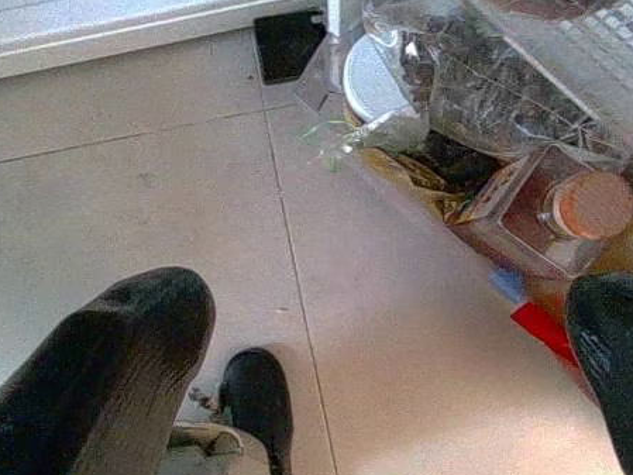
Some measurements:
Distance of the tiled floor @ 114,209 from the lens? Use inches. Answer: 28.3
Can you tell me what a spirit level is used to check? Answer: Whether a surface is level
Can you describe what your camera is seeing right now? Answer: I see a pale tiled floor between two dark gripper fingers, with a clear jar, plastic bags and other packaged items gathered on the right.
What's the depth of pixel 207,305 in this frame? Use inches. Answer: 4.1
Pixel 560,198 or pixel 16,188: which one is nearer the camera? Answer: pixel 560,198
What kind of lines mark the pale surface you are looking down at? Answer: Thin, straight tile joints
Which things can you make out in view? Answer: A clear container with an orange-brown lid, clear plastic bags, a round white lid, something red, a black shoe-like object and pale floor tiles.
